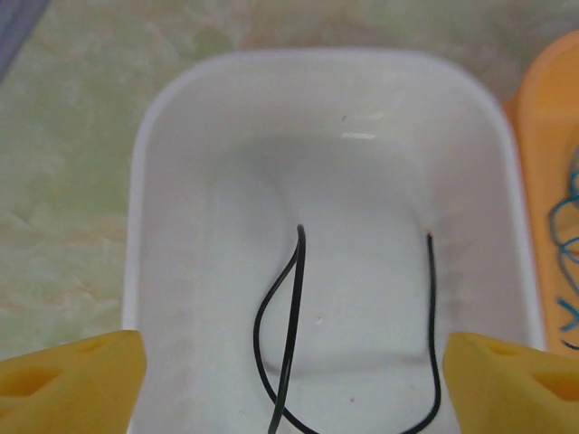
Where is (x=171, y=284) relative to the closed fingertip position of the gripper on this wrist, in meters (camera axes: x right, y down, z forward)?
(-0.056, 0.002, 0.070)

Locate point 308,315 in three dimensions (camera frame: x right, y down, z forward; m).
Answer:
(0.010, 0.055, 0.198)

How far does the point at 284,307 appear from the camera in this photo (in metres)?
0.198

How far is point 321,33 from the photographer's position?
23.3 centimetres

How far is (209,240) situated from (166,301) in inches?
1.96

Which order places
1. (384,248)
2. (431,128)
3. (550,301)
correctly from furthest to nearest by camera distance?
(384,248) → (431,128) → (550,301)

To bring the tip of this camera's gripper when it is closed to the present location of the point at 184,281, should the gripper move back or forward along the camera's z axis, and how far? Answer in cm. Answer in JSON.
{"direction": "forward", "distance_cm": 8.4}

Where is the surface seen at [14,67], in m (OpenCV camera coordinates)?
(-0.175, -0.095, 0.223)

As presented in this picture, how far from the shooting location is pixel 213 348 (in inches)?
7.60

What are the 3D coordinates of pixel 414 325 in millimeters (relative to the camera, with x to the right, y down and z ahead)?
(70, 61, 198)

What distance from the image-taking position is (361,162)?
21.3 cm

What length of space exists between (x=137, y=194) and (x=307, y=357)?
0.122 metres

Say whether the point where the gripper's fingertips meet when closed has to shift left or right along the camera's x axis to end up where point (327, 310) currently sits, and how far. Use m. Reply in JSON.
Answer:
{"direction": "right", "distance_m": 0.020}

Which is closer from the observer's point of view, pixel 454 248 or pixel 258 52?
pixel 258 52

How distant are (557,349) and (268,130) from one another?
6.71 inches

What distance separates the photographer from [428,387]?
192 mm

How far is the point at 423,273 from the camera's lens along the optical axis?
7.98 inches

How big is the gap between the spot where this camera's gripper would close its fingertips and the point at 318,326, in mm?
108

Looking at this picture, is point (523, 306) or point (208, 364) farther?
point (208, 364)

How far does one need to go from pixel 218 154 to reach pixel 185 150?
0.105 ft

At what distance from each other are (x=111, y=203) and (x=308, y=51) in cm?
14.1

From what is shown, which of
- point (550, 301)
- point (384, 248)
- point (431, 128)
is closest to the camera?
point (550, 301)

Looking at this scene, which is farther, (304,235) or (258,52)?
(304,235)

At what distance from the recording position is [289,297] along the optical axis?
20.0 centimetres

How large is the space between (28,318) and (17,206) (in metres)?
0.066

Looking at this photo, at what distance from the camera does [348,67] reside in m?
0.164

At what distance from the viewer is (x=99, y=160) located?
214 mm
